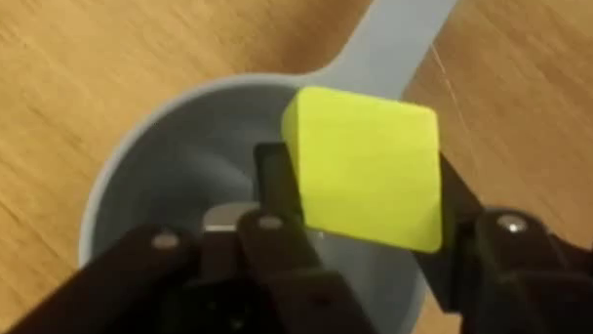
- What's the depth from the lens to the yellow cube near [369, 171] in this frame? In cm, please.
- About 14.8 centimeters.
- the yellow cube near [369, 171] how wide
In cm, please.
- About 3.2 centimeters across.
